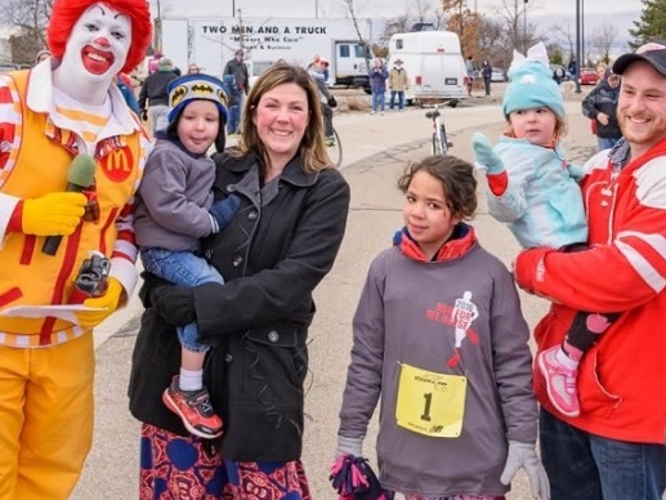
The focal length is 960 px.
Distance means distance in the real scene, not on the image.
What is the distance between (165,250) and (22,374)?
0.57 meters

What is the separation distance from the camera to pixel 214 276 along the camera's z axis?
9.54ft

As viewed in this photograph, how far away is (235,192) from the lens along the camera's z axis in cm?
300

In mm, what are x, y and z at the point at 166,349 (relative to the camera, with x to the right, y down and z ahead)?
(-533, 320, 3074)

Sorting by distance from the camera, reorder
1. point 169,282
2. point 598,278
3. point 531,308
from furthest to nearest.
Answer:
1. point 531,308
2. point 169,282
3. point 598,278

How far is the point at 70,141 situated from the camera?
2.83 metres

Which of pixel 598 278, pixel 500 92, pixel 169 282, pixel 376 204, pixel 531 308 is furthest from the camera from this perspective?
pixel 500 92

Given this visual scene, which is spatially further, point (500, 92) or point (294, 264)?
point (500, 92)

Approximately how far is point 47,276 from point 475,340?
1267mm

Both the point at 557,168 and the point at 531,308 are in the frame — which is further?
the point at 531,308

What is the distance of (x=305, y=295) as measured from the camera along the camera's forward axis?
2.97m

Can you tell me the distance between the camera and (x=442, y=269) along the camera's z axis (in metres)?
2.81

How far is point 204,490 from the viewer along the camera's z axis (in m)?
3.12

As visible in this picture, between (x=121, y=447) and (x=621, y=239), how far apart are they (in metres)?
2.90

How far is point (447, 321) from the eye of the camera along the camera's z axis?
9.07ft

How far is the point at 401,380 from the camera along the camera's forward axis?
2.83 metres

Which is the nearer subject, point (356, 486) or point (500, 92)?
point (356, 486)

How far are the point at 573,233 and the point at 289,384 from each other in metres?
0.99

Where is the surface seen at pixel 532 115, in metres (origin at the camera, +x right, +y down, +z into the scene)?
(0.61, -0.41, 2.92)

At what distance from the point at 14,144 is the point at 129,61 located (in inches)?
22.9

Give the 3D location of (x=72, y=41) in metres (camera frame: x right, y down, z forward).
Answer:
(-0.79, -0.63, 2.90)

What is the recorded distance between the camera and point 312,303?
3.14m

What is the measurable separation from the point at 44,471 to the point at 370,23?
38.1m
